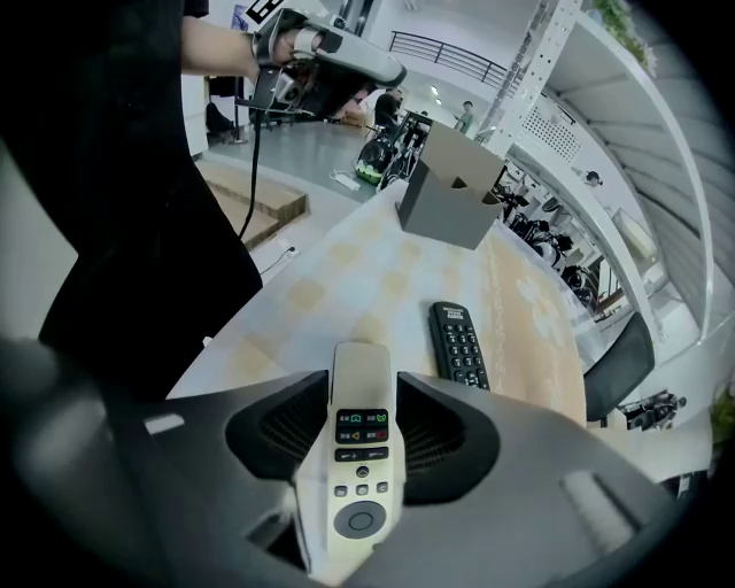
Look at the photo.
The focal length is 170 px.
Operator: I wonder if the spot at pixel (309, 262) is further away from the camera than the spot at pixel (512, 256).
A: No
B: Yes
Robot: A
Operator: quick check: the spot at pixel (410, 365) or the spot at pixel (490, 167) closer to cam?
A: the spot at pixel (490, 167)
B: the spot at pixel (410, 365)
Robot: B
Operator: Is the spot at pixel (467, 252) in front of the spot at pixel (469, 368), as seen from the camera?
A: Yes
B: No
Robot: B
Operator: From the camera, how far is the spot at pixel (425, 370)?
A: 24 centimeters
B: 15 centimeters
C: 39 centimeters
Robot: B
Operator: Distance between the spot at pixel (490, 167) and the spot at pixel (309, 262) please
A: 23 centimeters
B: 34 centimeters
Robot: B
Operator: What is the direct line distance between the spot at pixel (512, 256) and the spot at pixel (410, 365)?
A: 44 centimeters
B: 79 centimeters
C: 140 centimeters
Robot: A
